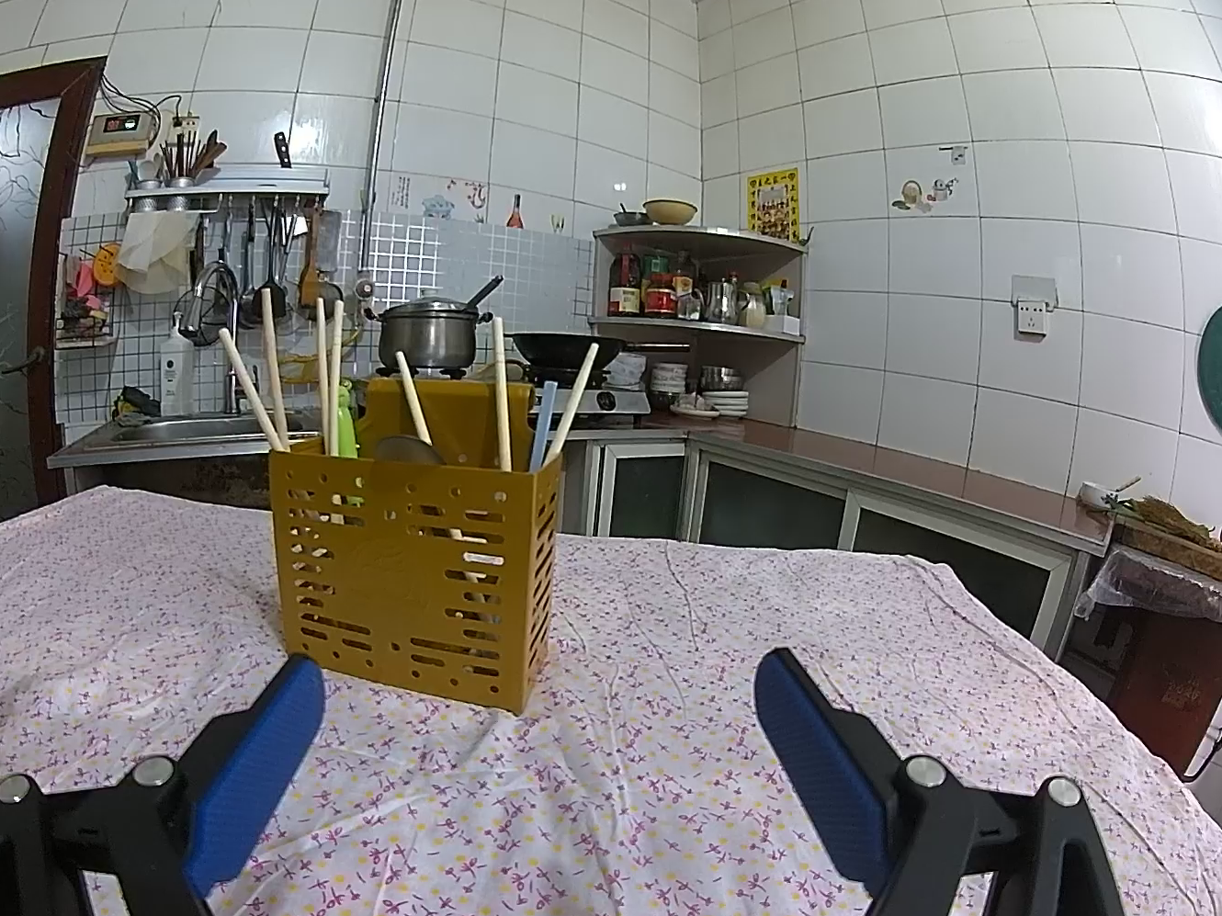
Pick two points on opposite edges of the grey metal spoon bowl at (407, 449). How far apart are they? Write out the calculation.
Actual size ≈ 3.0 cm
Opposite edges: (376, 447), (437, 451)
Apparent size = √((437 − 376)² + (451 − 447)²) = 61 px
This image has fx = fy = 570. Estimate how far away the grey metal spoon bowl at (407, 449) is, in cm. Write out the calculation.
Distance = focal length × actual size / apparent size = 570 × 3.0 / 61 = 28.0 cm
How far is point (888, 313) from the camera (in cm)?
142.8
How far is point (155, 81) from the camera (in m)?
1.03
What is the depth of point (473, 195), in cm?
162.2
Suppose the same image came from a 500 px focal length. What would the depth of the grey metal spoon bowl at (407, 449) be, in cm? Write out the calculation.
Distance = focal length × actual size / apparent size = 500 × 3.0 / 61 = 24.6 cm
